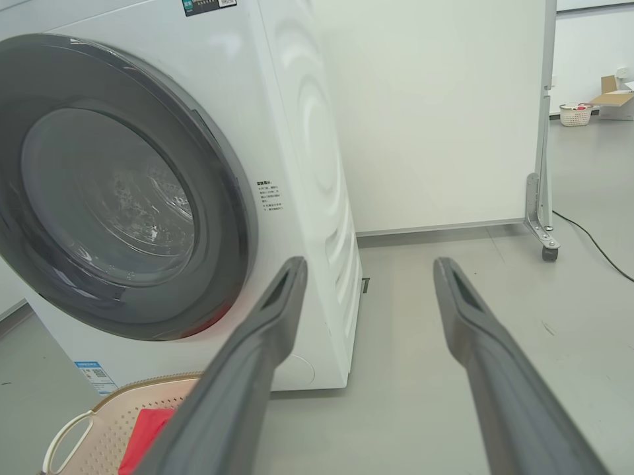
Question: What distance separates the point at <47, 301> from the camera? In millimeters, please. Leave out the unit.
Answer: 593

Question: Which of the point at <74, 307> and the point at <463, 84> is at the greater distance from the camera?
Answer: point at <463, 84>

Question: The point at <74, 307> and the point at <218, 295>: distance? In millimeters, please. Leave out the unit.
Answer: 270

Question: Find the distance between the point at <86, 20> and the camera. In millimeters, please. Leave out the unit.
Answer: 399

